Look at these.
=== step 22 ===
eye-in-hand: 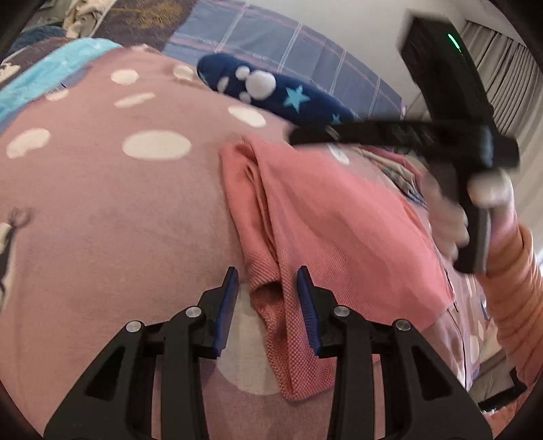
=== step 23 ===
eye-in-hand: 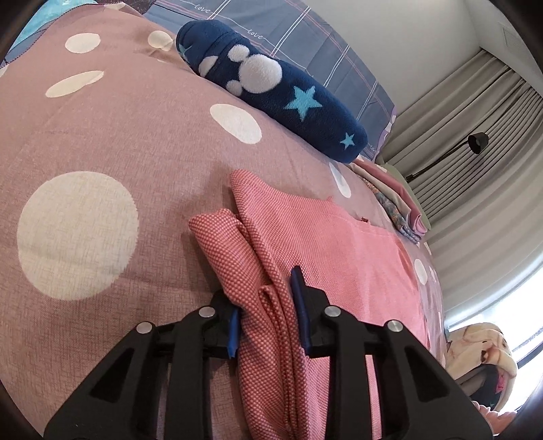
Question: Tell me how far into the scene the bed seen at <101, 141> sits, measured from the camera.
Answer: It's 9.4 centimetres away.

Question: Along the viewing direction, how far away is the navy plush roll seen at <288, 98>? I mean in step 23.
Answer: Roughly 26.6 centimetres from the viewpoint.

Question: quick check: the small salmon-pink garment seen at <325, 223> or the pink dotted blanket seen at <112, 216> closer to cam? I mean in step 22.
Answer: It's the pink dotted blanket.

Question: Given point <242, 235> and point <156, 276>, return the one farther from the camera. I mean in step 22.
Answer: Looks like point <242, 235>.

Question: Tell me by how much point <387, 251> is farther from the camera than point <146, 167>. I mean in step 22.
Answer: It's 6.3 centimetres deeper.

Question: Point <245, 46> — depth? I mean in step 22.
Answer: Looks like 71.6 centimetres.

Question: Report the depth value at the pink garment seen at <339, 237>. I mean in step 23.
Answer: About 19.6 centimetres from the camera.

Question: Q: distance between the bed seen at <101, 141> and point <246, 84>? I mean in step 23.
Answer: Roughly 23.3 centimetres.

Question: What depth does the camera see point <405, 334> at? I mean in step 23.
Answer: Estimated at 5.9 centimetres.

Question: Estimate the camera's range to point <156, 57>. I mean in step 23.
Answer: Maybe 23.9 centimetres.

